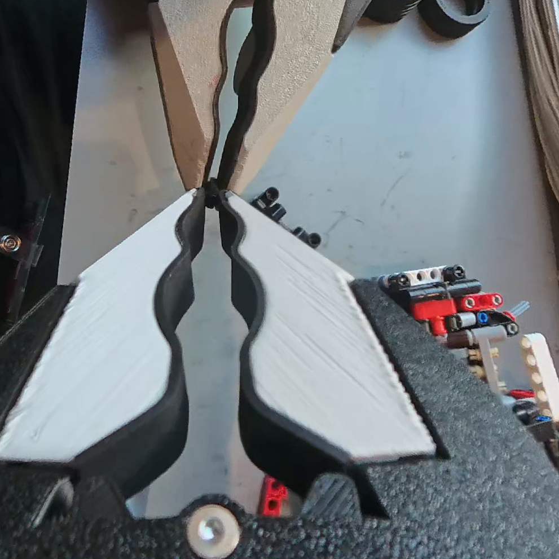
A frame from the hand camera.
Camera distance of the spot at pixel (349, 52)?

The spot at pixel (349, 52) sits about 26.1 centimetres away.

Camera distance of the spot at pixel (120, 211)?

The spot at pixel (120, 211) sits about 20.9 centimetres away.

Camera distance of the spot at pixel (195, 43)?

The spot at pixel (195, 43) sits about 13.1 centimetres away.

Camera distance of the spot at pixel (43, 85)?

The spot at pixel (43, 85) sits about 28.0 centimetres away.

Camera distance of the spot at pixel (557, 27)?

The spot at pixel (557, 27) sits about 28.3 centimetres away.

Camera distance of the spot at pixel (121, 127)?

The spot at pixel (121, 127) sits about 21.1 centimetres away.

